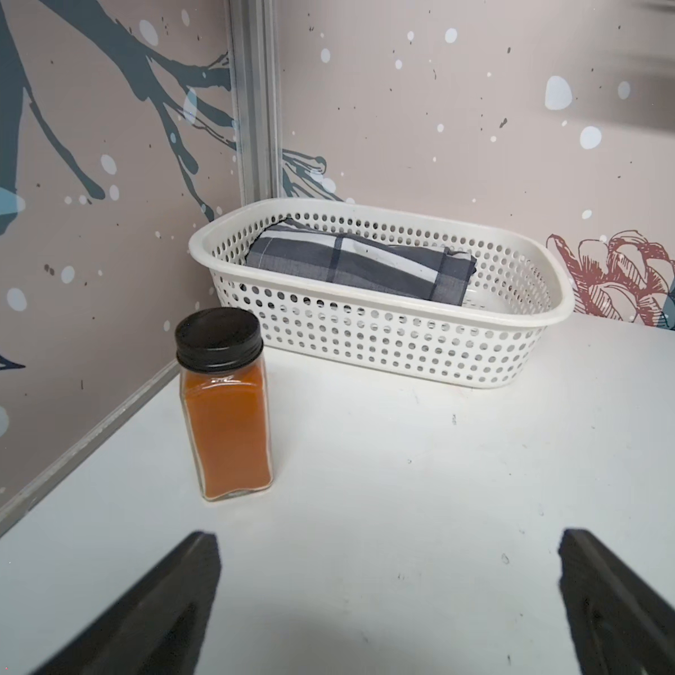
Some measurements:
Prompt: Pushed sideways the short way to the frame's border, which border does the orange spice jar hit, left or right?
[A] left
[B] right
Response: [A] left

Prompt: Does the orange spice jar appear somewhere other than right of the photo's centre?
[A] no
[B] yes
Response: [B] yes

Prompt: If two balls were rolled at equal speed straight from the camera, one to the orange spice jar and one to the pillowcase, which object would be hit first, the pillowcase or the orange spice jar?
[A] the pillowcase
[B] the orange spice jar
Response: [B] the orange spice jar

